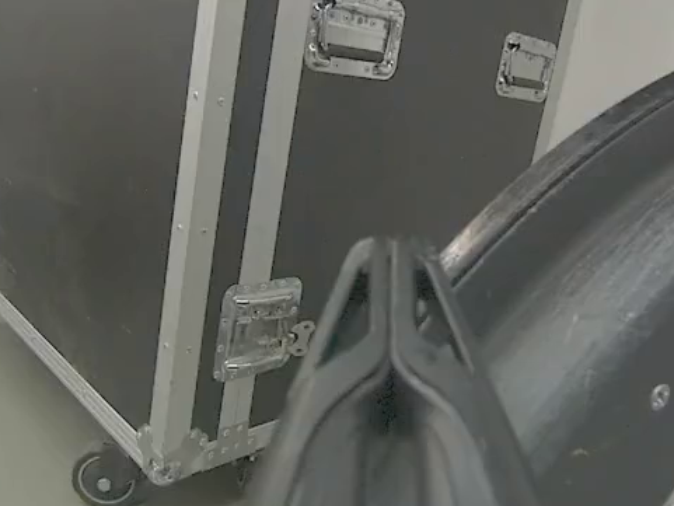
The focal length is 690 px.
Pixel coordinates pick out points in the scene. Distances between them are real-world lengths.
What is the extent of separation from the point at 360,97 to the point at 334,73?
0.184ft

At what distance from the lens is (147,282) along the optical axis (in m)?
0.854

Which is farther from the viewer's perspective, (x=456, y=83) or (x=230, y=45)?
(x=456, y=83)

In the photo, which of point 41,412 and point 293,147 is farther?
point 41,412

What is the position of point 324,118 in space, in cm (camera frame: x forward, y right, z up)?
(83.8, -1.6, 16.4)

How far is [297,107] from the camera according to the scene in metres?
0.808

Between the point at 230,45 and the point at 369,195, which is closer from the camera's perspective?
the point at 230,45

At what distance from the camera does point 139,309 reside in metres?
0.871

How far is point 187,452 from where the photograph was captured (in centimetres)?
89.5

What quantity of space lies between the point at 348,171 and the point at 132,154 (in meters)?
0.266

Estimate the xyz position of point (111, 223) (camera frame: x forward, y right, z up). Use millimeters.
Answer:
(910, -290, 38)

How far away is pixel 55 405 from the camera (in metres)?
1.305

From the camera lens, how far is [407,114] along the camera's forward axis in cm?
91.8

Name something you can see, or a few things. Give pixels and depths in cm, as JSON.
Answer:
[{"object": "black wheeled flight case", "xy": [238, 77], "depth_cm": 74.7}]

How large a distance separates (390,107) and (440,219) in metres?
0.217

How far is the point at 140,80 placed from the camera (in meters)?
0.822

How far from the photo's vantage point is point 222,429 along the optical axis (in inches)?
36.23

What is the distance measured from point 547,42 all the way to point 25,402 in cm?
111.1
